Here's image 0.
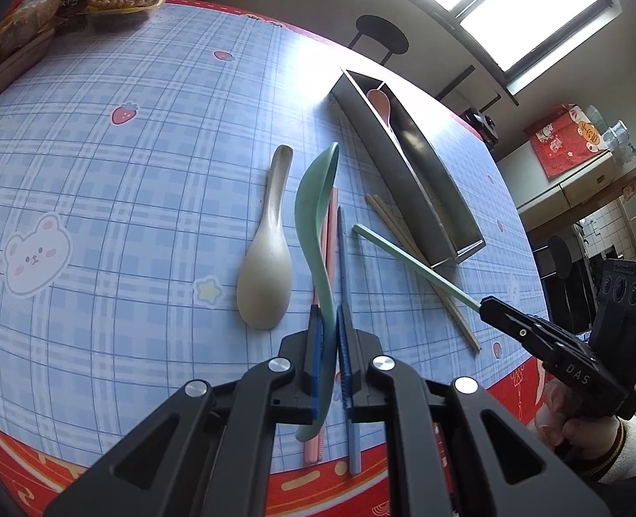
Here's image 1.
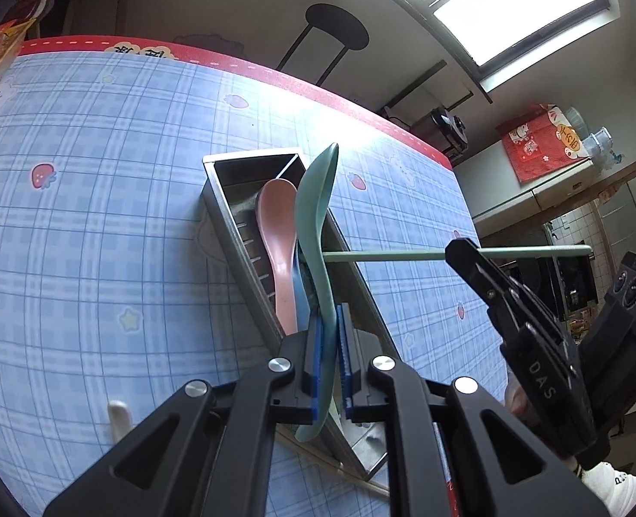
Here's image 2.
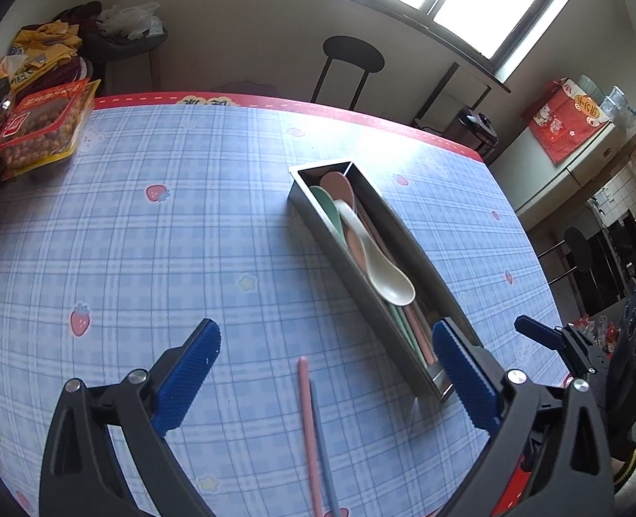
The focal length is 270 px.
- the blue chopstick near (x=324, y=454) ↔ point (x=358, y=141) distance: 44 centimetres
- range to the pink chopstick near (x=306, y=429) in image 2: 20 centimetres
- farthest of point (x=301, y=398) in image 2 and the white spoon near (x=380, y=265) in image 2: the white spoon near (x=380, y=265) in image 2
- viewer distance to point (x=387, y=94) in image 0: 34 centimetres
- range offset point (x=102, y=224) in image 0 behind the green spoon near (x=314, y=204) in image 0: 2 centimetres
